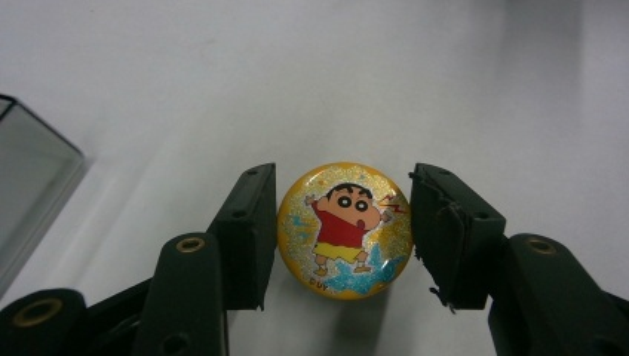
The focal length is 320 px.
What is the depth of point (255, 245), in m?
0.072
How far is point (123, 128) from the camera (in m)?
0.150
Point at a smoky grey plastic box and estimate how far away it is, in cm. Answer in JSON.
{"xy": [42, 166], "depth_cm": 11.7}
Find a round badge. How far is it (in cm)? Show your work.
Position in the image: (343, 217)
Opposite edges: (344, 163), (344, 298)
Apparent size = 298 − 163 = 135 px
Physical size ≈ 3.8 cm
Distance = focal length × physical size / apparent size = 320 × 3.8 / 135 = 9.0 cm
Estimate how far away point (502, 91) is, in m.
0.155
